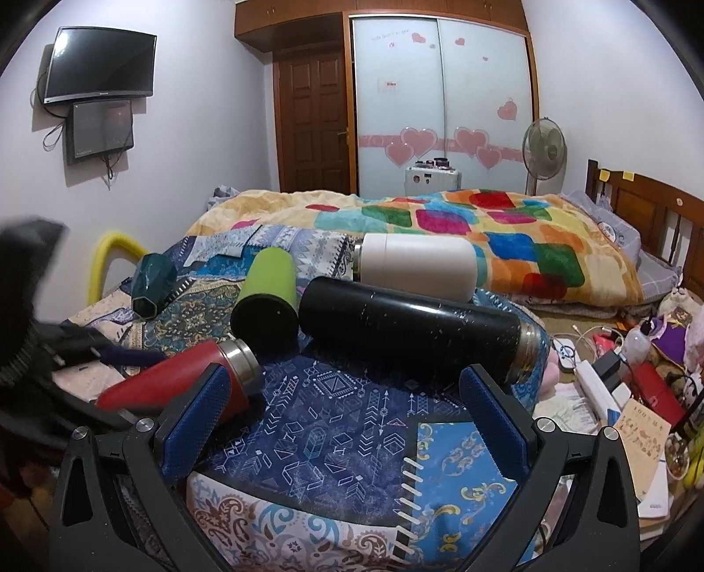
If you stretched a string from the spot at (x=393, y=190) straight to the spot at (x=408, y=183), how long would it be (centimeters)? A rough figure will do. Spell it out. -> thirty-nine centimetres
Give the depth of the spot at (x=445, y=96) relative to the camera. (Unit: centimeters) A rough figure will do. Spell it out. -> one hundred fifty-seven centimetres
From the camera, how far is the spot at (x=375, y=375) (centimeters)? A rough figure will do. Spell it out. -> twenty-three centimetres
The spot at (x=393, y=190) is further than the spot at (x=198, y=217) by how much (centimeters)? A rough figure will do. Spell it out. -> thirty-seven centimetres
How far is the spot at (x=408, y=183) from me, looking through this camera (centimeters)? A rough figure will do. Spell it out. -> one hundred sixty-seven centimetres
